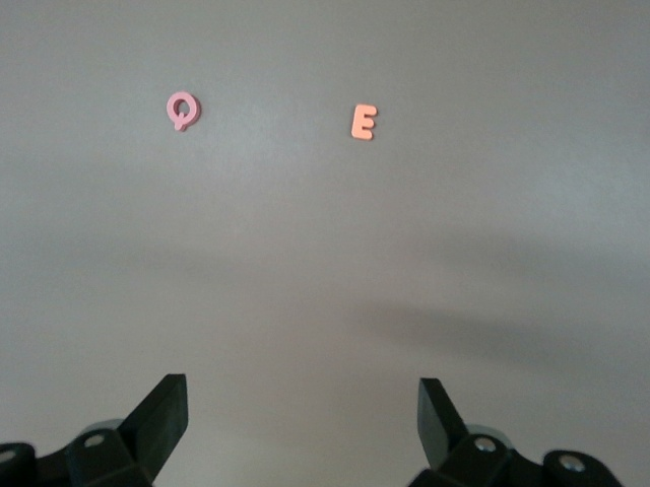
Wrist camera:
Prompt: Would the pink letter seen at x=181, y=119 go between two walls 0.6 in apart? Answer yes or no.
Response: No

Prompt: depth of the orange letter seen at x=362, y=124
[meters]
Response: 0.390

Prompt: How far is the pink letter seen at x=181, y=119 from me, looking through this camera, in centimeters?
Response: 41.1

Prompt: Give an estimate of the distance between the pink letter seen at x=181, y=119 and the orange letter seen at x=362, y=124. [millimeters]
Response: 189

